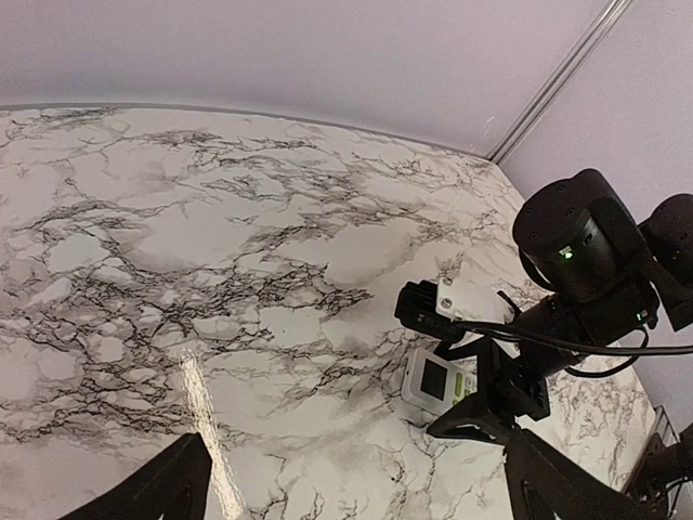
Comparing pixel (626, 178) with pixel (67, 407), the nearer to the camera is pixel (67, 407).
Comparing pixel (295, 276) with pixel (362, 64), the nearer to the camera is pixel (295, 276).
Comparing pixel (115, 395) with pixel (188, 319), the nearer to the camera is pixel (115, 395).
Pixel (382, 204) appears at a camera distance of 50 centimeters.
